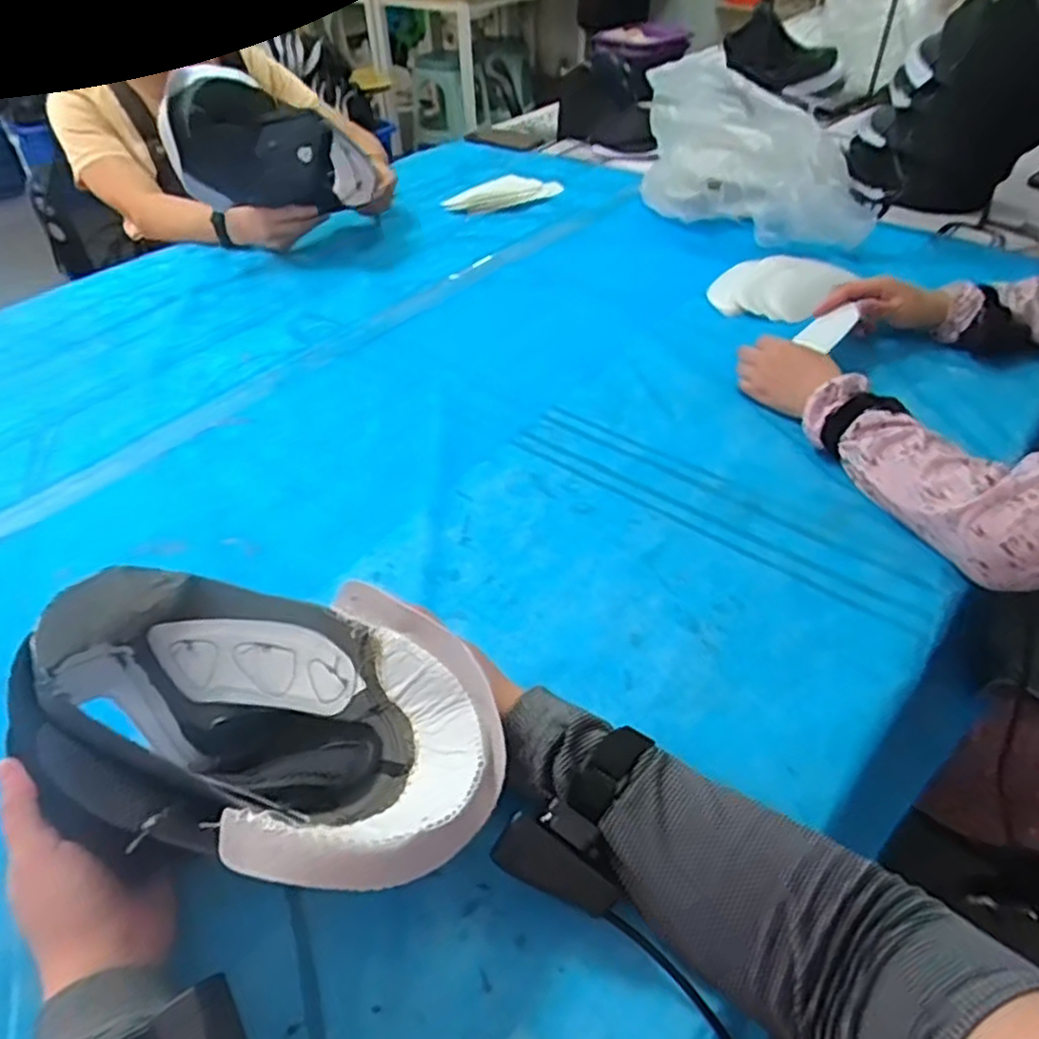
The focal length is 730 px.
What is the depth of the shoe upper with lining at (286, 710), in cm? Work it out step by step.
Edge pixels: (9, 713), (506, 748)
Physical size ≈ 29.7 cm
Size in pixels = √((506 - 9)² + (748 - 713)²) = 498 px
Depth = focal length × physical size / size in pixels = 730 × 29.7 / 498 = 43.5 cm
